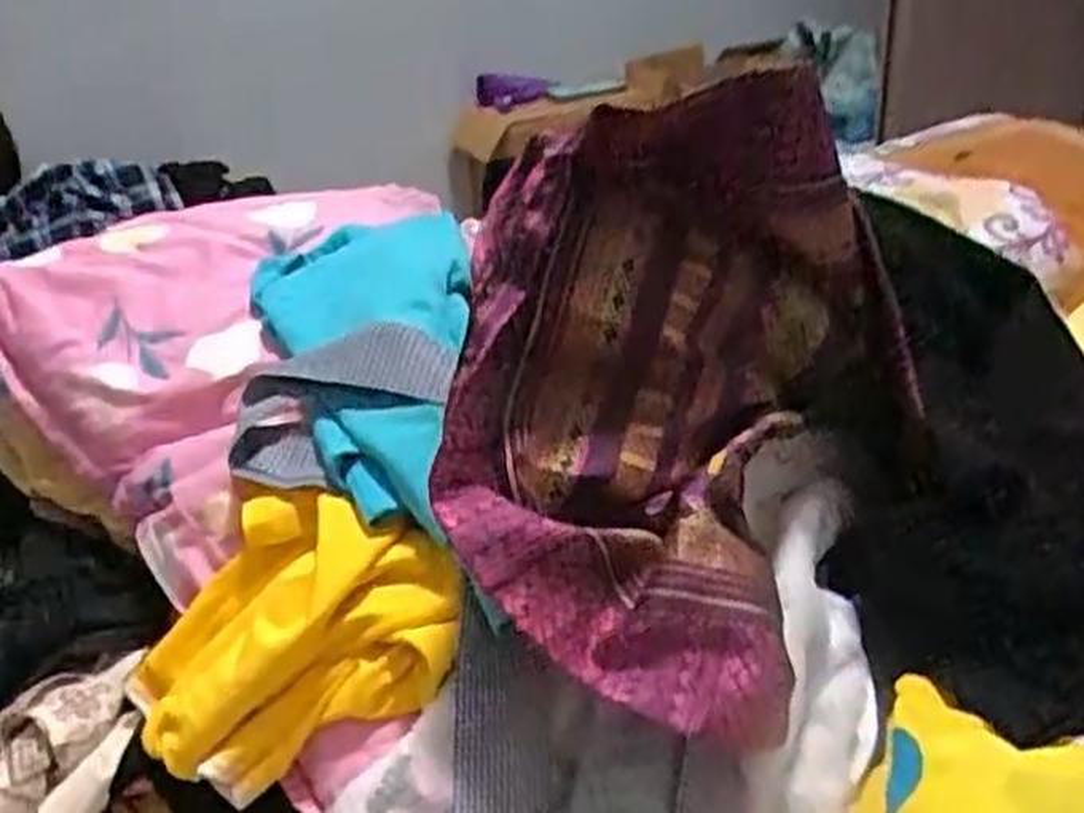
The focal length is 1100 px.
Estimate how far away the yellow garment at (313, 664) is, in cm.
59.7
